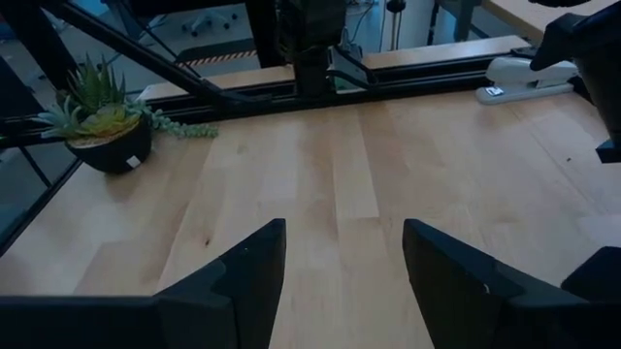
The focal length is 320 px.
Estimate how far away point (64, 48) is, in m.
0.44
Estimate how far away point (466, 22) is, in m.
1.93
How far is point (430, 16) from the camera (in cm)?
218.3
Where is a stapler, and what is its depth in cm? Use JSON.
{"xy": [522, 83], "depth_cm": 43.6}
